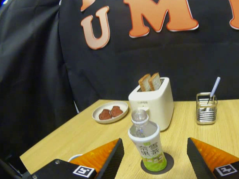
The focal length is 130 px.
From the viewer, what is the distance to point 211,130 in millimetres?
311

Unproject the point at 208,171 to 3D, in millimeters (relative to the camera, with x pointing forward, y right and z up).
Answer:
(57, 58, -72)

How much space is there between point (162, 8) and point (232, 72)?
0.460 meters

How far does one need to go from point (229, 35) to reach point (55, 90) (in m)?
1.223

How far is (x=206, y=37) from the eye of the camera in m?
0.388

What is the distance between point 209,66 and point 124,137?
0.483 m

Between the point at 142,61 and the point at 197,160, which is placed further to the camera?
the point at 142,61

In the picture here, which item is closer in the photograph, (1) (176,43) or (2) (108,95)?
(1) (176,43)

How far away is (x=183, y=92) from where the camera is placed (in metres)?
0.561

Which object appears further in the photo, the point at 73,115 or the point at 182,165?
the point at 73,115

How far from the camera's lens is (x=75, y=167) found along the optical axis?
78mm

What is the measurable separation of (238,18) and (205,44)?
223 millimetres

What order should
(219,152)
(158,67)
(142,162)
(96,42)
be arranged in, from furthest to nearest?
(96,42) → (158,67) → (142,162) → (219,152)

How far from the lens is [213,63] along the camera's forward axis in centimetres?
41.8

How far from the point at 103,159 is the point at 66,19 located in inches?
47.12

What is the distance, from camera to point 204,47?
0.413 m

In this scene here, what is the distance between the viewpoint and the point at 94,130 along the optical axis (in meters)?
0.535

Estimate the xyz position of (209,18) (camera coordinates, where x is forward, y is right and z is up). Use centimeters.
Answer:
(34.3, 33.5, 34.7)

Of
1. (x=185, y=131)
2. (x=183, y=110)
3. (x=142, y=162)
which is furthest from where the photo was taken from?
(x=183, y=110)

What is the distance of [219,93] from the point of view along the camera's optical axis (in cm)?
45.2

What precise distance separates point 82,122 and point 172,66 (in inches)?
21.74

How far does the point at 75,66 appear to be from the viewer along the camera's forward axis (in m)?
1.005

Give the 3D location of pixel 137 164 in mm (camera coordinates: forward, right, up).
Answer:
(294, 33, -240)
